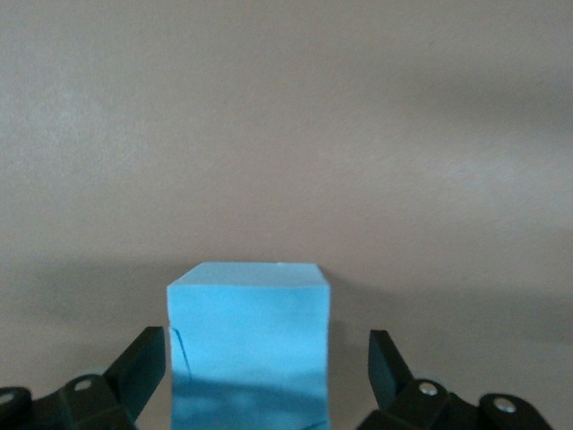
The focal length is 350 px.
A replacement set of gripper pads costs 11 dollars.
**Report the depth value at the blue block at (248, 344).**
About 0.126 meters

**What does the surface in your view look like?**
Plain and greyish-beige

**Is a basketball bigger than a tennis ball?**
Yes, a basketball is much bigger than a tennis ball.

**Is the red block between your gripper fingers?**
The block there is blue, not red.

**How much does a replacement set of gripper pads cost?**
11 dollars

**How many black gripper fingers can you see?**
Two

